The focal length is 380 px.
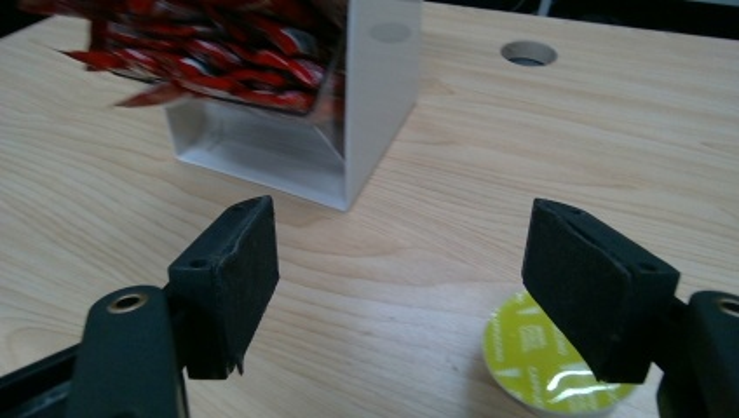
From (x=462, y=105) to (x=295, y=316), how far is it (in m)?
0.206

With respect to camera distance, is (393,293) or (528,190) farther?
(528,190)

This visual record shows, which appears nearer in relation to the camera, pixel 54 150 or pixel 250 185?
pixel 250 185

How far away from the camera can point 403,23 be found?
0.756ft

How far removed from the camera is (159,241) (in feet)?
0.727

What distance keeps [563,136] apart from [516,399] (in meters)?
0.188

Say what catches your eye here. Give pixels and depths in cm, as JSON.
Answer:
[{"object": "box", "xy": [377, 96], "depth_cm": 22.2}]

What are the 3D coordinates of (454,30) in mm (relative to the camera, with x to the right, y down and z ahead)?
(88, -183, 383)

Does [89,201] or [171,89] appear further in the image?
[89,201]

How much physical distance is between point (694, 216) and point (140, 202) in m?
0.336

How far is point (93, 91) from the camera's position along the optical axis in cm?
34.1

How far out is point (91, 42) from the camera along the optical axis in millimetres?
182

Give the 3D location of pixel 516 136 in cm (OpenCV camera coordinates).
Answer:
(10.6, -5.2, 26.9)

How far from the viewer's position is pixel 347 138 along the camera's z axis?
7.83 inches

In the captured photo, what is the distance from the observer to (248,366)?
0.171 metres

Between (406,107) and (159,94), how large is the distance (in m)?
0.174

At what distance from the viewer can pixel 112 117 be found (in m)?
0.311

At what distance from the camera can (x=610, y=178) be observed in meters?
0.238
